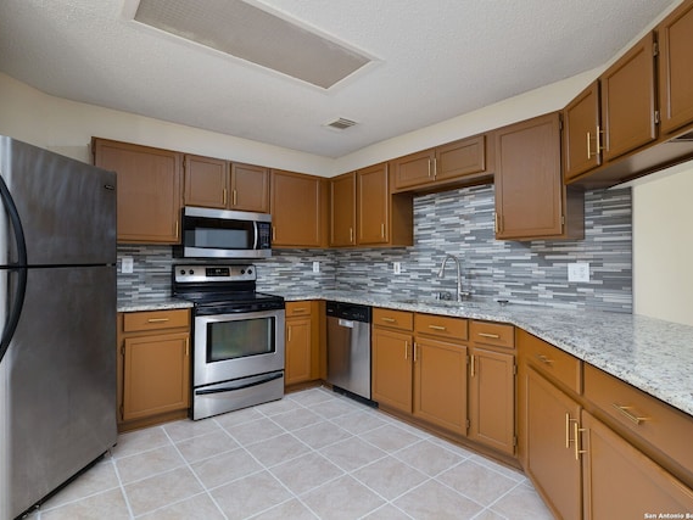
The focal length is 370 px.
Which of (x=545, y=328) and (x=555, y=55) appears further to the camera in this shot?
(x=555, y=55)

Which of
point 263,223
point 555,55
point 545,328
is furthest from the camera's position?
point 263,223

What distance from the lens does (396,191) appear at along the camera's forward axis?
3.31 meters

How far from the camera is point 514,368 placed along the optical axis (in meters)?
2.14

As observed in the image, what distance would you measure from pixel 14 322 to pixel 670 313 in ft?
10.2

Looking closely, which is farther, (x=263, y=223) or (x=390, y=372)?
(x=263, y=223)

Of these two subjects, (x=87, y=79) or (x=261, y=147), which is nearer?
(x=87, y=79)

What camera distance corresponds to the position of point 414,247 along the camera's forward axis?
3.50m

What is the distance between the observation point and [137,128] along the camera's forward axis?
315 centimetres

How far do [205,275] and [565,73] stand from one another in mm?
3175

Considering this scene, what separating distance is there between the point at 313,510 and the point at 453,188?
2.47 metres

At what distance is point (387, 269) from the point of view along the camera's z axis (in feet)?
12.4

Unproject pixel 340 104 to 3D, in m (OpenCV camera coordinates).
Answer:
(-0.04, -1.20, 2.88)

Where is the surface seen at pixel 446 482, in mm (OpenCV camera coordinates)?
(552, 1227, 2046)

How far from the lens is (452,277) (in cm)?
316

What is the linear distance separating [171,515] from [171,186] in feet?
7.53

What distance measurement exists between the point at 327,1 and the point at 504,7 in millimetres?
844

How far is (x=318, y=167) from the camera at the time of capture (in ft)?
14.2

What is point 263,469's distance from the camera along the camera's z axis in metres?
2.22

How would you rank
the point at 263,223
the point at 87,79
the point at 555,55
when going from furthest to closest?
the point at 263,223 → the point at 87,79 → the point at 555,55

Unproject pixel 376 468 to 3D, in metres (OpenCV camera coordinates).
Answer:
(0.18, 1.23, 2.21)

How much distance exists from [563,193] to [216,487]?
8.50 ft

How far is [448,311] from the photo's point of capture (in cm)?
248
